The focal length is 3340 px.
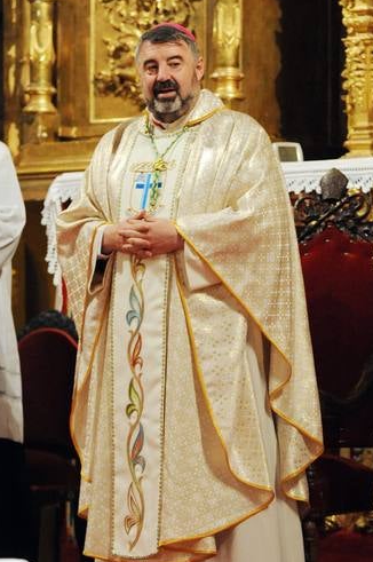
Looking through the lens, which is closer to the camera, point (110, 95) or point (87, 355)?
point (87, 355)

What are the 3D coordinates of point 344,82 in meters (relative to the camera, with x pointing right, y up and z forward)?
(0.80, 1.01, 16.97)

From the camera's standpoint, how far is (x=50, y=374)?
13.9 m

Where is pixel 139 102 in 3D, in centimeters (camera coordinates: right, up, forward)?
(-25, 95, 1778)

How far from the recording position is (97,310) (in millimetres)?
11462

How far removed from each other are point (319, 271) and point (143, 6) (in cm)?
550

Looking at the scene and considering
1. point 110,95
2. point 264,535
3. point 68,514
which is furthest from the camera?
point 110,95

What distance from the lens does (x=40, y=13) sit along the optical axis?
18056mm

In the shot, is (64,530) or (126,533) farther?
(64,530)

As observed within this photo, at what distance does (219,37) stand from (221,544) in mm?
6807

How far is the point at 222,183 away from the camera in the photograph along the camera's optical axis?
1125 centimetres

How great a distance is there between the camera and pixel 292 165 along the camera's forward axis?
14261 millimetres

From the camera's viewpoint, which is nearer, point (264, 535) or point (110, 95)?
point (264, 535)

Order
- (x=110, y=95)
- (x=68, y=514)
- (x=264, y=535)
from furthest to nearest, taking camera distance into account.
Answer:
(x=110, y=95) → (x=68, y=514) → (x=264, y=535)

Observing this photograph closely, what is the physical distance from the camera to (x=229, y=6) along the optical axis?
683 inches

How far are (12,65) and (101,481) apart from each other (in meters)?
7.91

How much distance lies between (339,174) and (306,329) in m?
1.73

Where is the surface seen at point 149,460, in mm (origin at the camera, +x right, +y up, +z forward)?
(-123, -594, 11036)

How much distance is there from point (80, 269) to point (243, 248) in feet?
2.14

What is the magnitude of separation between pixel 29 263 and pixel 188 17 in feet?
5.44

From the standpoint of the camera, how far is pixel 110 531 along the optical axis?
36.4 ft

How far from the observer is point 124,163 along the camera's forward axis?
456 inches

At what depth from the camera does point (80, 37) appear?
18.2 metres
